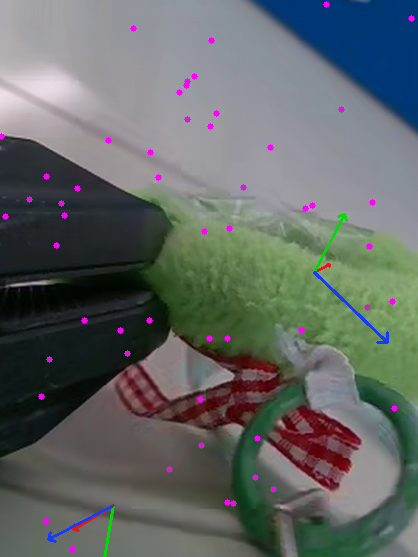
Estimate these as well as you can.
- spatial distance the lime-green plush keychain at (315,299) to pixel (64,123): 0.197m
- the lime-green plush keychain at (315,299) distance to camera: 0.085m
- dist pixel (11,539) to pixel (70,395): 0.018m
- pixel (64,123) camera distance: 0.254m
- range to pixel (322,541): 0.074m
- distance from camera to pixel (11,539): 0.072m
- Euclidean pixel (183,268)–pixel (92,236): 0.018m
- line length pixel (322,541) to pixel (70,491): 0.031m
